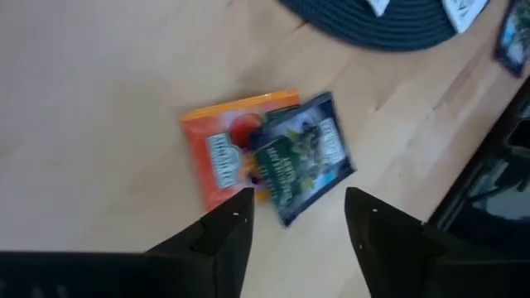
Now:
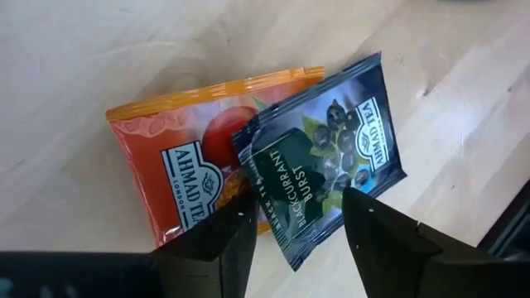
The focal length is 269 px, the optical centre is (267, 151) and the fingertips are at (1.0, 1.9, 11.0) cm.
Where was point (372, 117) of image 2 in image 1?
[330, 129]
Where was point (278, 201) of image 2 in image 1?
[274, 180]
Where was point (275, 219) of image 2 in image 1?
[273, 191]
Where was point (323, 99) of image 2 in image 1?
[299, 118]
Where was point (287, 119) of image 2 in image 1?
[278, 129]
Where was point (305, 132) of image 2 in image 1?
[289, 137]
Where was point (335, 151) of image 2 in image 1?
[308, 150]
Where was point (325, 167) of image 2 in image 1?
[301, 160]
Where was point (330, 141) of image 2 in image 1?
[305, 143]
